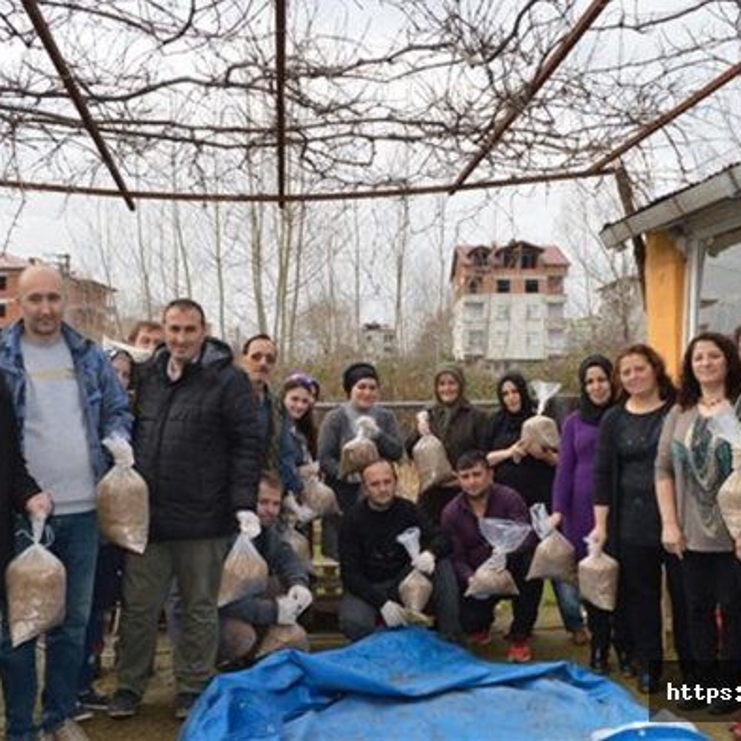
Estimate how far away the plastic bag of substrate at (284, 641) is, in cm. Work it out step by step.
Edge pixels: (254, 655), (309, 646)
Physical size ≈ 30.0 cm
Apparent size = sqrt((309 - 254)^2 + (655 - 646)^2) = 56 px
Focal length ≈ 940 px
Depth = focal length * physical size / apparent size = 940 * 30.0 / 56 = 503.6 cm
